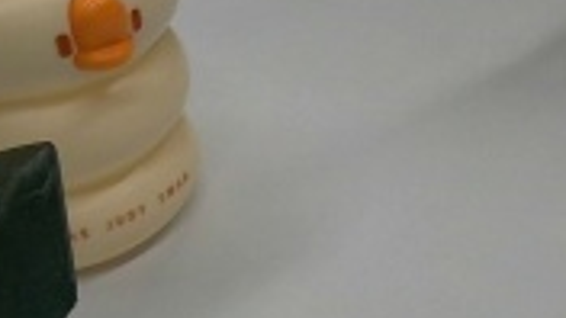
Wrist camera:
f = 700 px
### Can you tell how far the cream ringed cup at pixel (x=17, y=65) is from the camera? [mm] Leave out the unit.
185

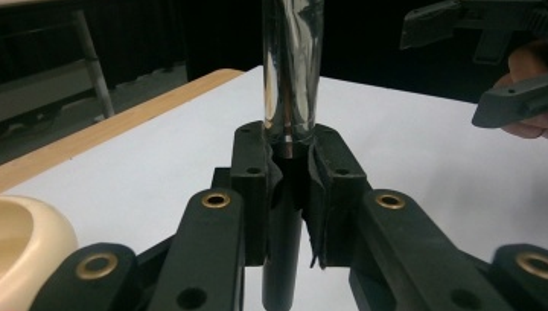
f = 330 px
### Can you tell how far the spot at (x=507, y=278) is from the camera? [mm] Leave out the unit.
60

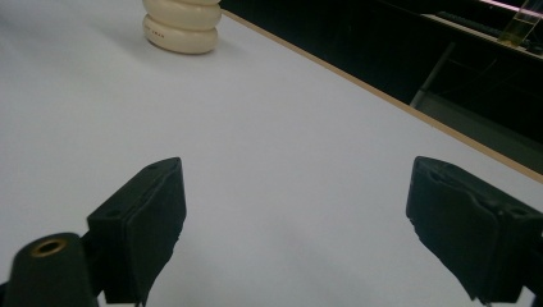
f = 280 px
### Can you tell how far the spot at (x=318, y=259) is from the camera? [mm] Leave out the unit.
182

